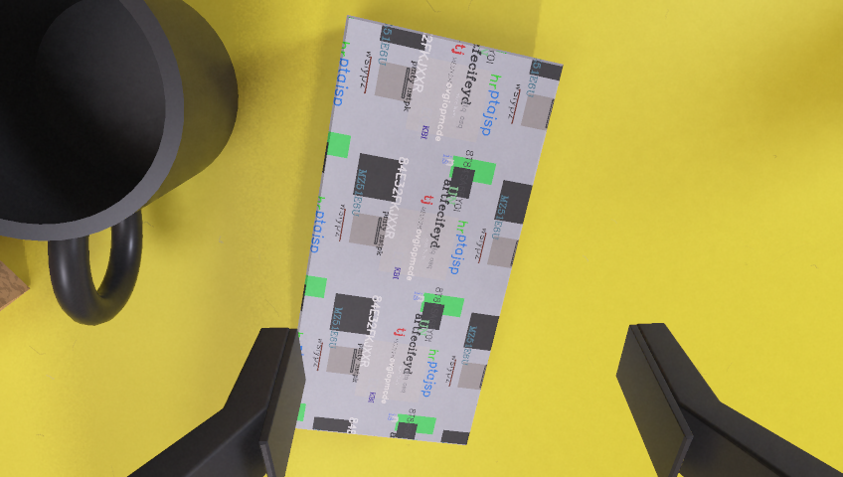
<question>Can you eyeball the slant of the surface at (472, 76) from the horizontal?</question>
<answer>0°</answer>
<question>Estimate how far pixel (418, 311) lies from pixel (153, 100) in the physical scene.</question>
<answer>0.123 m</answer>
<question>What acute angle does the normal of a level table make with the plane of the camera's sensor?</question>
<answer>73°</answer>
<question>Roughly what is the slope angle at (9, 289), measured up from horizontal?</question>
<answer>90°</answer>
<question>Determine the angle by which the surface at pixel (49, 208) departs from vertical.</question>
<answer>1°</answer>
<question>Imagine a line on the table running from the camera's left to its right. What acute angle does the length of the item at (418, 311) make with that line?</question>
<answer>78°</answer>
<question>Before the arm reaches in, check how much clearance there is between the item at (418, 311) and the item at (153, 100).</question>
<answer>0.035 m</answer>
